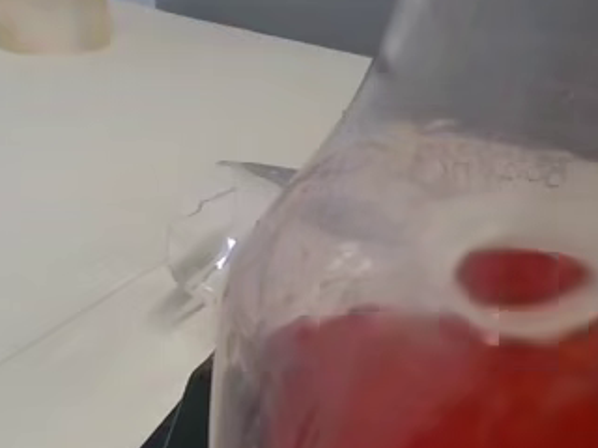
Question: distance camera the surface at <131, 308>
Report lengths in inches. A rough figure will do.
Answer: 11 inches.

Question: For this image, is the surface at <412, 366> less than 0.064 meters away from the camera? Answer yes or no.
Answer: No.

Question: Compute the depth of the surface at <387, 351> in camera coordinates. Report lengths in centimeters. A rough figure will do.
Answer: 14 centimeters.

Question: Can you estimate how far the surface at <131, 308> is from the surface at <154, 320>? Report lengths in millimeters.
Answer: 12 millimeters.

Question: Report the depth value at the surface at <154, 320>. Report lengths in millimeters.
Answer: 279 millimeters.

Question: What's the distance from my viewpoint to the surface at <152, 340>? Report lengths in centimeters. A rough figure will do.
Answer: 27 centimeters.

